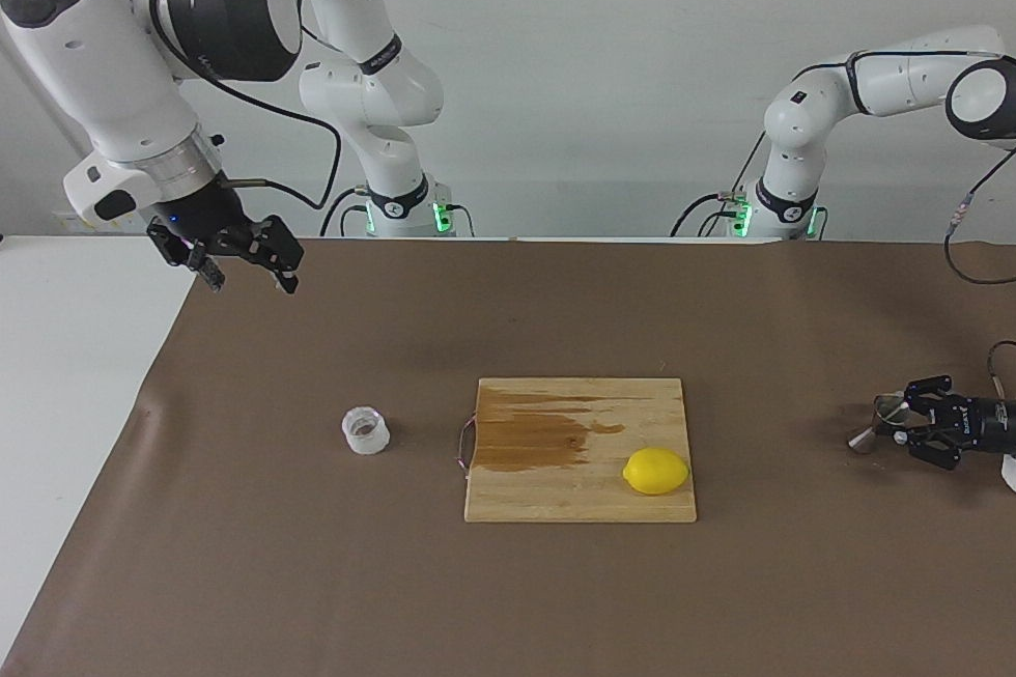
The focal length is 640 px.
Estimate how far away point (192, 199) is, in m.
0.602
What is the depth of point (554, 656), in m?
0.805
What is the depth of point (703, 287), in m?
1.184
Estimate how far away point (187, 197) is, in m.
0.605
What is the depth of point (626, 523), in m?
0.904
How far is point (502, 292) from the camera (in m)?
1.172
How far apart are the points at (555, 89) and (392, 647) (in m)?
1.382
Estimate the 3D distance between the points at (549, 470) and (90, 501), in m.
0.664
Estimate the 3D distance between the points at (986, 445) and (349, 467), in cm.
89.7
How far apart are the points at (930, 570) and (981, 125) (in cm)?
61.2
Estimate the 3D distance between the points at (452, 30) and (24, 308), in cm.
105.9
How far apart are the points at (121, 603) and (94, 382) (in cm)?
39.9
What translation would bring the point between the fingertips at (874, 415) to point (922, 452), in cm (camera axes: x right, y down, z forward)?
4.2, 4.6, -4.8
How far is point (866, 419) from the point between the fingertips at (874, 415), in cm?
10.7
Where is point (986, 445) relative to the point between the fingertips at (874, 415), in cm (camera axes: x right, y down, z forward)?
12.2, 3.5, -6.0
